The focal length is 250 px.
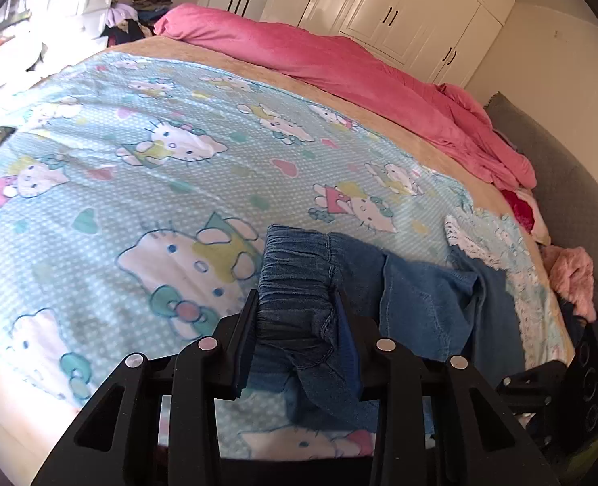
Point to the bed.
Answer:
(134, 150)

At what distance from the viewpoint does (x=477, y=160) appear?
2.943 ft

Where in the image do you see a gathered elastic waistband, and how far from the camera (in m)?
(292, 271), 0.128 m

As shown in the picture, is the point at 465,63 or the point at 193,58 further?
the point at 465,63

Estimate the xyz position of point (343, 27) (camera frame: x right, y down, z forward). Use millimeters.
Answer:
(460, -2186, 1786)

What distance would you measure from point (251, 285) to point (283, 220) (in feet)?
0.274

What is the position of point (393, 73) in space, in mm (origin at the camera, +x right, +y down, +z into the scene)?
(460, -814, 931)

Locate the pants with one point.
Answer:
(417, 300)

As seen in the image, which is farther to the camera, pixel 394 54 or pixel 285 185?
pixel 394 54

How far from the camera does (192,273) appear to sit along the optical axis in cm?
16.9

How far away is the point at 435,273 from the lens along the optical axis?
255mm

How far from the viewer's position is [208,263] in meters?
0.180

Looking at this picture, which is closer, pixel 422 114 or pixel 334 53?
pixel 334 53

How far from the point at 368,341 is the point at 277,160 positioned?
268 millimetres

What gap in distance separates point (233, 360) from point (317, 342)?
5.2cm

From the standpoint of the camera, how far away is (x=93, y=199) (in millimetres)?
161

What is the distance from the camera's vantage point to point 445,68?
6.257 ft

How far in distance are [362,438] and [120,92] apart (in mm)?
529

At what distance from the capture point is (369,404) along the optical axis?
0.392ft

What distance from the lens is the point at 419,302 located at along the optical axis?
207 mm
